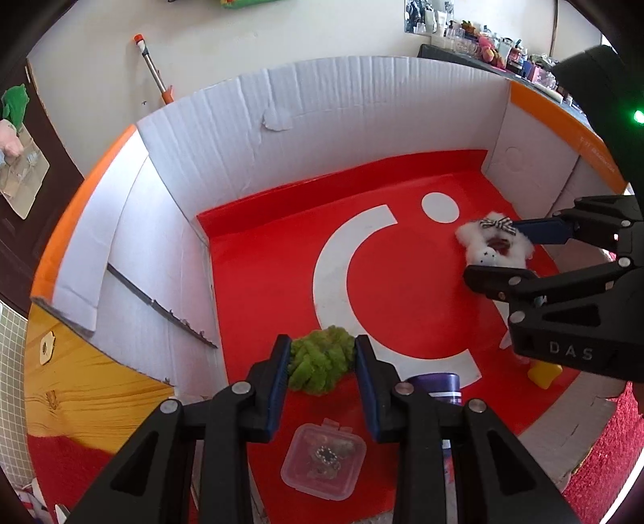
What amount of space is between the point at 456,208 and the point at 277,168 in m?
0.14

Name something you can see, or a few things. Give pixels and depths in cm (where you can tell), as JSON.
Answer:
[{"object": "fuzzy green scrunchie", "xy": [319, 362], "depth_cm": 10.1}, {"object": "clear plastic case", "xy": [324, 460]}, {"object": "red floor", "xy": [402, 282], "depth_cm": 14.6}]

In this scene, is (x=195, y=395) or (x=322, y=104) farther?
(x=322, y=104)

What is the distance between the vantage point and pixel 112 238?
0.211 ft

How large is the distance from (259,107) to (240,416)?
0.15 meters

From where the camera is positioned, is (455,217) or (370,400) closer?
(370,400)

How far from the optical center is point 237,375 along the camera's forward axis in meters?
0.12

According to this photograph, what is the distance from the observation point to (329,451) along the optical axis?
9.0cm

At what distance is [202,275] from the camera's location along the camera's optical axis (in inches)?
5.75

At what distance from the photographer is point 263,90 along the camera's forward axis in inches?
4.07

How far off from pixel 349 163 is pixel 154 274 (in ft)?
0.46

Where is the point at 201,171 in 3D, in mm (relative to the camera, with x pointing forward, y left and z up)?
(127, 74, 66)

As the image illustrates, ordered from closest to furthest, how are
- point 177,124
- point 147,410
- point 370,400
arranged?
point 370,400
point 177,124
point 147,410

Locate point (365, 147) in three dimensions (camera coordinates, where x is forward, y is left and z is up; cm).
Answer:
(15.3, -3.0, 9.2)

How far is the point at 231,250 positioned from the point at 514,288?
0.574ft

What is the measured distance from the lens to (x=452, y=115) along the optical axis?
13.9 centimetres

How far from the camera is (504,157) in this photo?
6.36 inches

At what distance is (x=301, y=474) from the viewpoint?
0.278 ft
